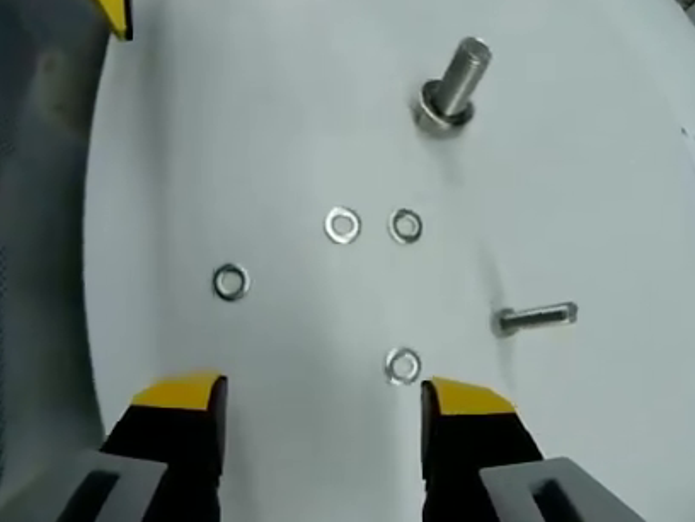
What's the distance from my viewpoint to the washers at (343, 226)?
1: 189 mm 2: 382 mm
Answer: 1
What is the depth value of pixel (452, 263)?
1: 192 mm 2: 58 mm 3: 351 mm 4: 105 mm
Answer: 1
How far back from the lens is pixel (108, 48)?
1: 49 mm 2: 99 mm 3: 200 mm 4: 24 mm
Answer: 3
what's the real distance pixel (462, 191) to the washers at (343, 226)
1: 39 mm 2: 11 mm 3: 75 mm 4: 21 mm
Answer: 3
Is pixel (505, 255) at less than 86 mm from the camera?
1: No 2: Yes
Answer: 1
what depth is pixel (423, 46) at
1: 228 mm 2: 72 mm 3: 105 mm 4: 155 mm
Answer: 1
